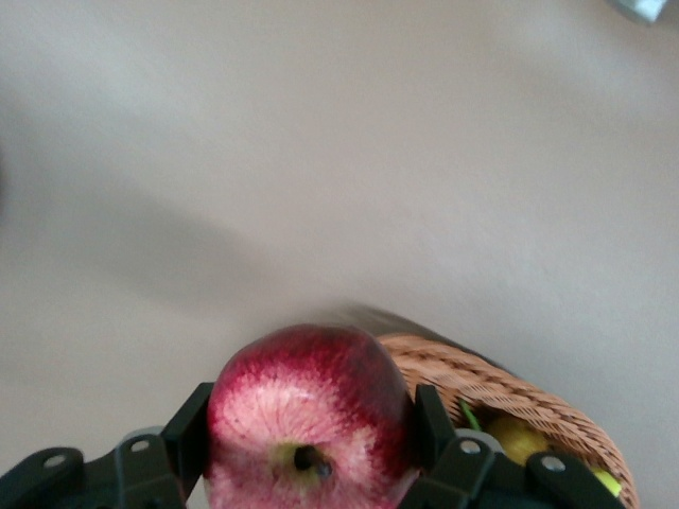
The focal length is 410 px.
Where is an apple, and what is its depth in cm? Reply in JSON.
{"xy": [312, 408], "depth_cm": 11.3}
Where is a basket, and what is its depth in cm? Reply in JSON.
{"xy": [460, 375], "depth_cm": 30.9}
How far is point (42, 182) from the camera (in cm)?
32.0
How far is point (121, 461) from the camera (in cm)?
10.5
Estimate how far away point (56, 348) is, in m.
0.340
